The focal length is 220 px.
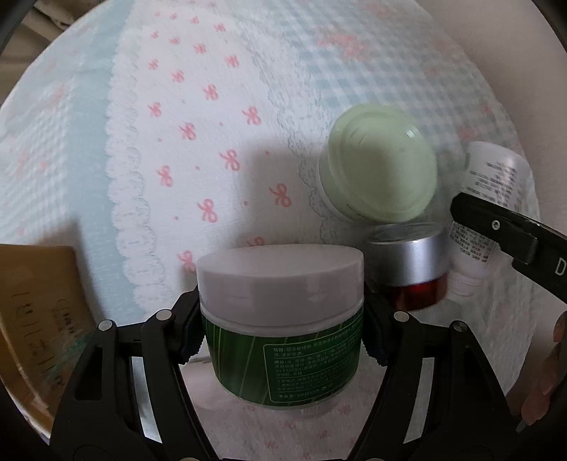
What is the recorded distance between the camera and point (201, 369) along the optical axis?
119 mm

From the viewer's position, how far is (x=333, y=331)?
0.07 m

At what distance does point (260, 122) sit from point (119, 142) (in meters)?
0.13

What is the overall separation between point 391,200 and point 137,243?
0.17 meters

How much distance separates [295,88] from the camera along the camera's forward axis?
157mm

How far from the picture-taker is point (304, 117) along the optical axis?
0.501ft

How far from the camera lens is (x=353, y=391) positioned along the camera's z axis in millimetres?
122

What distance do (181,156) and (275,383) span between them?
0.496 ft

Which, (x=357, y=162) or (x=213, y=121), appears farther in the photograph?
(x=213, y=121)

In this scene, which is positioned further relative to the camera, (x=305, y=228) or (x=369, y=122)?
(x=305, y=228)

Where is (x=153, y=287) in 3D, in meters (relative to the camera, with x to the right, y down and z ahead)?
(-0.091, 0.046, 0.129)

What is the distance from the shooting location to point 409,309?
0.10 m

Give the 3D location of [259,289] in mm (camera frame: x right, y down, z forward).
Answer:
(-7, 21, 64)

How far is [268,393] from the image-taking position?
0.205 ft

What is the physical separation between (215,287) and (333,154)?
8.9 centimetres

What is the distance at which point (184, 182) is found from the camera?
0.461 feet

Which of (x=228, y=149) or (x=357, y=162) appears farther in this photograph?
(x=228, y=149)
